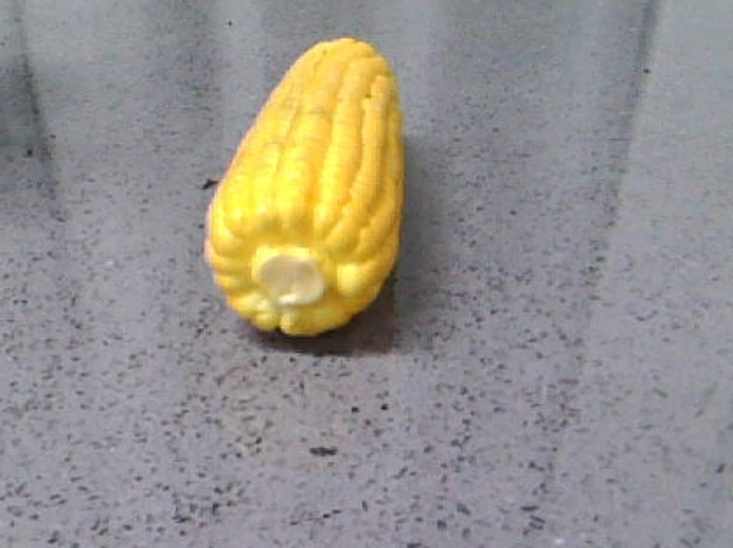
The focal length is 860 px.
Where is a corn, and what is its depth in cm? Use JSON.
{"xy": [310, 185], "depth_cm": 21.5}
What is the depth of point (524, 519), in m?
0.186
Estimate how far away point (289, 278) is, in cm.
21.8
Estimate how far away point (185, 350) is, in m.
0.237
